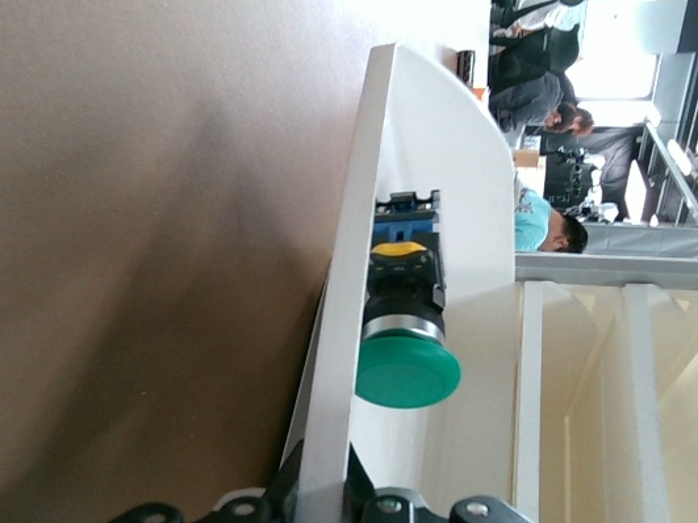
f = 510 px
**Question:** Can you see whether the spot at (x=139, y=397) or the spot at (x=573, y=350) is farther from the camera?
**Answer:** The spot at (x=573, y=350)

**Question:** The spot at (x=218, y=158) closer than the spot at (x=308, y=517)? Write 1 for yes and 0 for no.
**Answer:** 0

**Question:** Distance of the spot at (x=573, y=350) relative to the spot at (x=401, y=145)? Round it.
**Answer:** 9in

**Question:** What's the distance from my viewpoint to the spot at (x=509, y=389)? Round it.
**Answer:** 13in

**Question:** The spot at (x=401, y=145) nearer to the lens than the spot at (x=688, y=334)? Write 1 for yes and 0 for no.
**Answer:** 1

